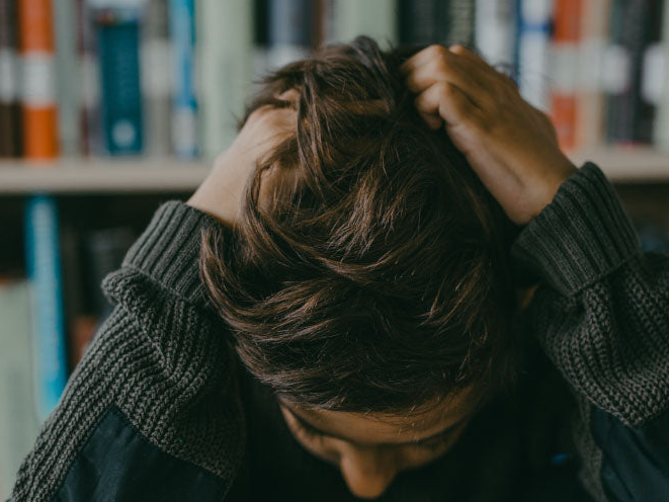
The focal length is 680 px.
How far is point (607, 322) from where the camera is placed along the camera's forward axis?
494mm

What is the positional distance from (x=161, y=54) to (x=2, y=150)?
0.72 ft

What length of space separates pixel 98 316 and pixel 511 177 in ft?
1.88

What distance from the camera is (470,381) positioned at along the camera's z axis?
0.48 m

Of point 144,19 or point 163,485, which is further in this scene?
point 144,19

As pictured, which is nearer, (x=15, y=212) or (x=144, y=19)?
(x=144, y=19)

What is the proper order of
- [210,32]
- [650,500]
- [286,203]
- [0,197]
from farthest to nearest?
[0,197]
[210,32]
[650,500]
[286,203]

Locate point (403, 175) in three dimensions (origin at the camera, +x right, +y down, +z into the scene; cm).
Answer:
(5, -5, 45)

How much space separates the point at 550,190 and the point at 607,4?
38 cm

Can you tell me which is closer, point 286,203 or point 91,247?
point 286,203

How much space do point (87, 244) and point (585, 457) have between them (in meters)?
0.62

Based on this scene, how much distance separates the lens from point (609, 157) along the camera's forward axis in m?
0.77

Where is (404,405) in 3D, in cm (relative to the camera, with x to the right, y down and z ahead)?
(5, 11, 47)

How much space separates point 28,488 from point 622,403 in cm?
46

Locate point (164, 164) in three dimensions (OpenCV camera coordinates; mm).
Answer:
(-194, -99, 784)

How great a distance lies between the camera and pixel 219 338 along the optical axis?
53 centimetres

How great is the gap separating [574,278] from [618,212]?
68 mm

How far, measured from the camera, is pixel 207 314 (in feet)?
1.73

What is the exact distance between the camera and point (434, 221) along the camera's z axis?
1.46 ft

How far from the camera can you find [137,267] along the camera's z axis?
537 mm

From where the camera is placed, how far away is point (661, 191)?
1.02 metres

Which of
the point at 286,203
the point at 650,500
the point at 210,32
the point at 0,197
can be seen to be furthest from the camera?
the point at 0,197

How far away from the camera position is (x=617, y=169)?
765 millimetres
